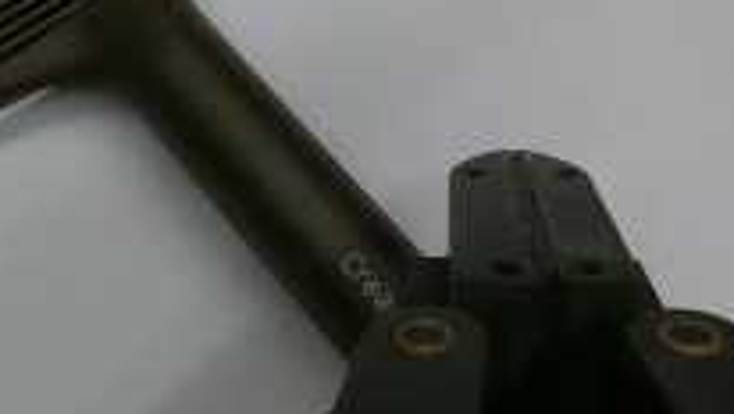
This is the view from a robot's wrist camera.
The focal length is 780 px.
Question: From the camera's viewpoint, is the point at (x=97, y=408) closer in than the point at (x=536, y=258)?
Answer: No

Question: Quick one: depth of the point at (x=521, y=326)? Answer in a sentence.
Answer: The point at (x=521, y=326) sits 7.9 cm from the camera.

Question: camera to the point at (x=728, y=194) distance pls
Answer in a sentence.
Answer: The depth at the point at (x=728, y=194) is 14.0 cm.

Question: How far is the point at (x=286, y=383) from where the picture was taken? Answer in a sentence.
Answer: The point at (x=286, y=383) has a depth from the camera of 12.0 cm.

